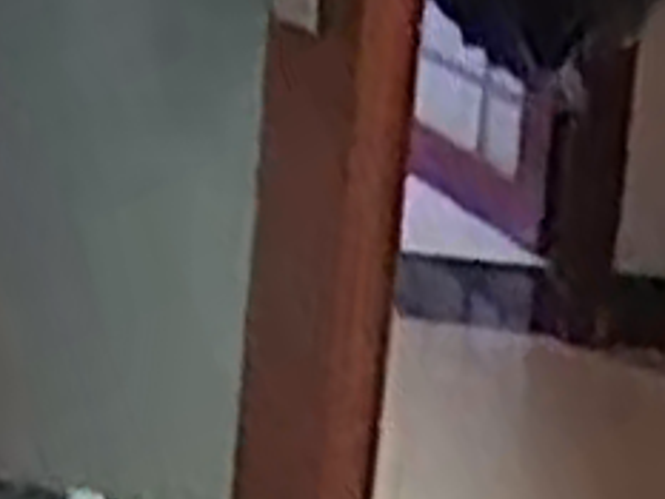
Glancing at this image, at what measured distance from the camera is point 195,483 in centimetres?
177.6

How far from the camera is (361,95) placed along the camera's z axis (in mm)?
866

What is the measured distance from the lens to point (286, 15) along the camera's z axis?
2.854 feet

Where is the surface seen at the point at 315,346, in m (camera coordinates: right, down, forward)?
(-0.009, 0.047, 0.962)

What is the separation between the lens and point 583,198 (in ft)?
9.183

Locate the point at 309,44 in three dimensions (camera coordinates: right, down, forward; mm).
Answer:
(-10, -91, 875)

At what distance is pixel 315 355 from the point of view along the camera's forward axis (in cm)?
96.1

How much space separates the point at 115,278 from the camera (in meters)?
1.548

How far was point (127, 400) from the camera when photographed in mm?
1668

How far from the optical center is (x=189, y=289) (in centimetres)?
162.5

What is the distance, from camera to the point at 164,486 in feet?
5.788
